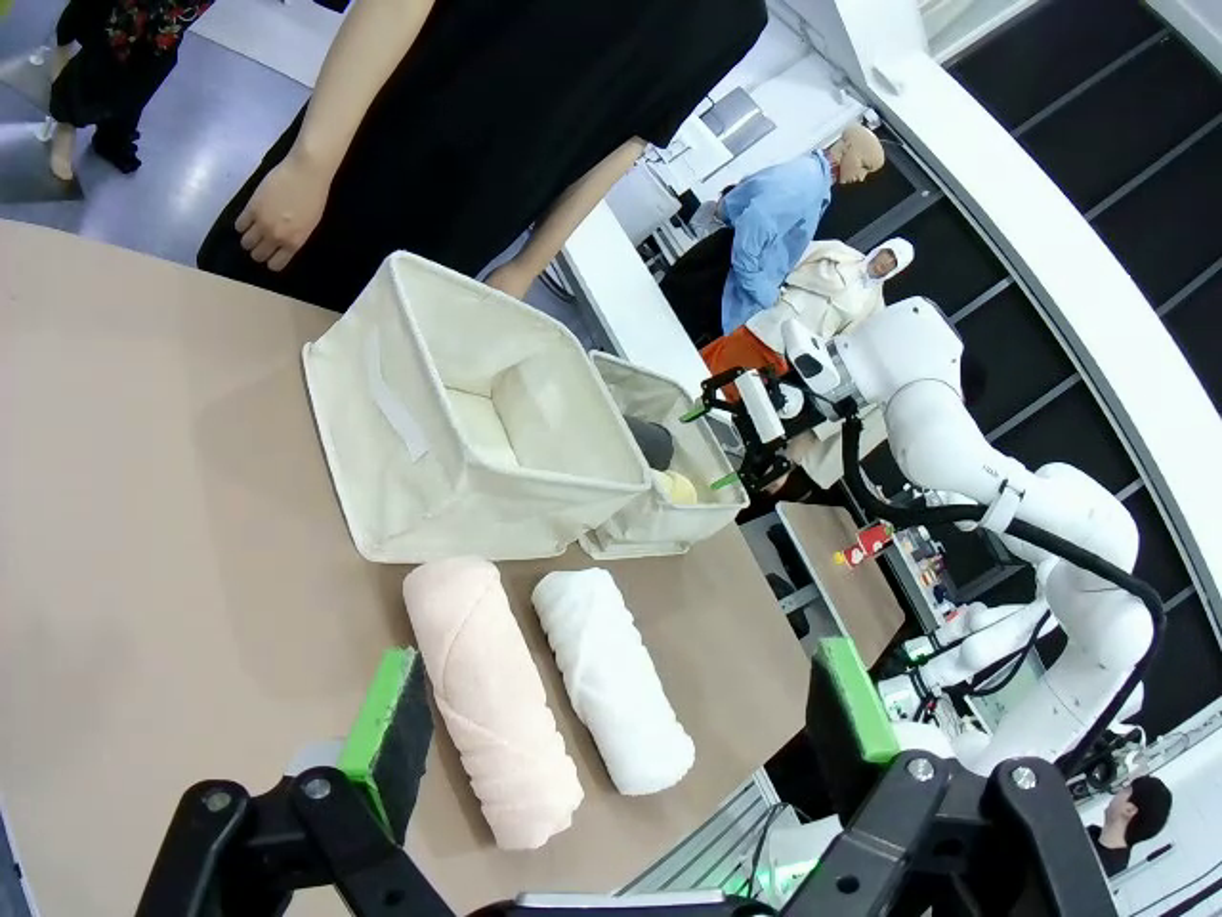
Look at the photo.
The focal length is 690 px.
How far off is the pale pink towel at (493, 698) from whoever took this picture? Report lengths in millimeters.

Maybe 453 millimeters.

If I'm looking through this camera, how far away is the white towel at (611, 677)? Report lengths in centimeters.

Depth: 57.9 centimeters.

